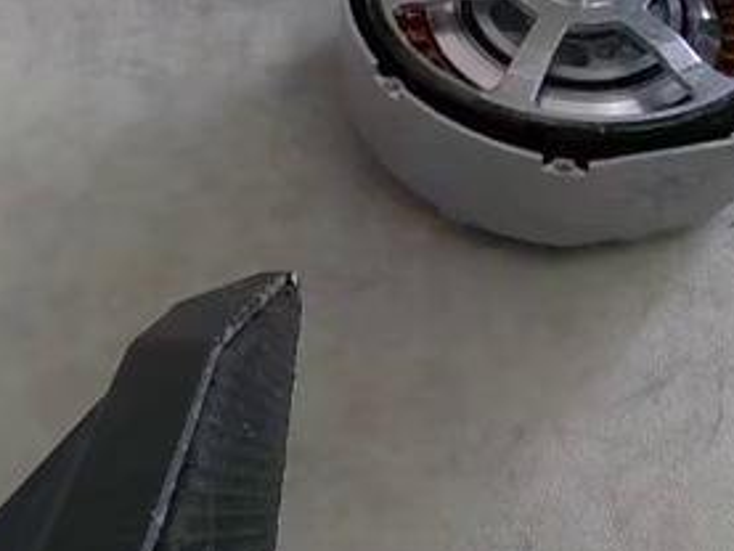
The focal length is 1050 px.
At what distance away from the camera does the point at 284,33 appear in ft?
0.773

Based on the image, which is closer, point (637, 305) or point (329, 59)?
point (637, 305)

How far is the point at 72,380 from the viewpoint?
0.184 meters

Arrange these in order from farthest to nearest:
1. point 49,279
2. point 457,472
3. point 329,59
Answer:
point 329,59 → point 49,279 → point 457,472

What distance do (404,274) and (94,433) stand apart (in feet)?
0.420

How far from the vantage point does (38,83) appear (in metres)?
0.224

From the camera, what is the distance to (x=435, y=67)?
0.633 feet

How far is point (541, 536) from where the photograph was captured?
16.9cm

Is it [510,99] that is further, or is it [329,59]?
[329,59]

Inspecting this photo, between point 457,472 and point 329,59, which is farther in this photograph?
point 329,59

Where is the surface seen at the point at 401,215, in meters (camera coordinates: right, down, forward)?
(0.007, -0.012, 0.207)

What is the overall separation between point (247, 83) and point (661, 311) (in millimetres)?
100

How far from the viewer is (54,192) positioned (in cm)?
20.7

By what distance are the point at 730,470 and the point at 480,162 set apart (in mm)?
69

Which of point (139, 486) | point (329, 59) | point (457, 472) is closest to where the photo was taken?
point (139, 486)

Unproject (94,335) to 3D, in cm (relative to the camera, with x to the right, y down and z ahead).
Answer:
(-4.8, 1.0, 18.9)

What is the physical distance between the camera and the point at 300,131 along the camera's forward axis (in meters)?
0.219

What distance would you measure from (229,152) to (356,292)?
4.3 centimetres

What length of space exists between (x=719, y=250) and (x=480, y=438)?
66mm

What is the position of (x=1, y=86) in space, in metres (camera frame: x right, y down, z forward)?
(-0.077, -0.040, 0.223)

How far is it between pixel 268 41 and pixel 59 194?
60mm

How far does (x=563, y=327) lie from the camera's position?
19.3 centimetres

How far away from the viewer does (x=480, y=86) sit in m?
0.190
